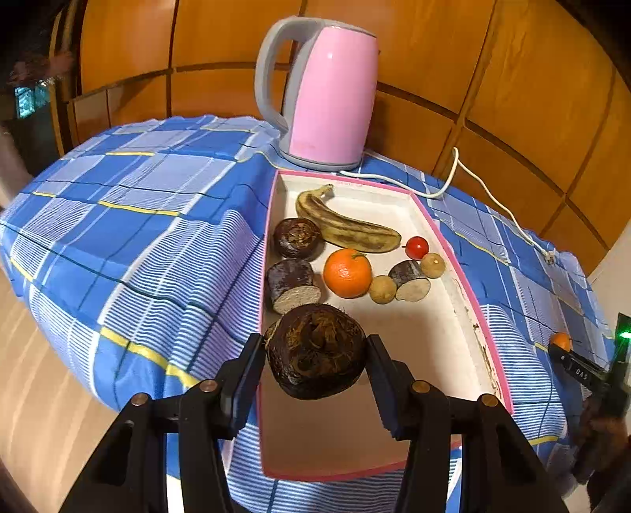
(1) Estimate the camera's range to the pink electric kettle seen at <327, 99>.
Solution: roughly 26.7 centimeters
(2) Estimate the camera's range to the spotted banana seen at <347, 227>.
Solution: roughly 22.2 centimeters
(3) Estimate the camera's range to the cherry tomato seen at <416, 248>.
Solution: roughly 23.7 centimeters
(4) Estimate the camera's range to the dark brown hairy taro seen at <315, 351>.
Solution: roughly 9.6 centimeters
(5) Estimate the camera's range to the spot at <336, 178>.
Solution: roughly 28.8 centimeters
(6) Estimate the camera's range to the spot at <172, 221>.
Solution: roughly 23.1 centimeters
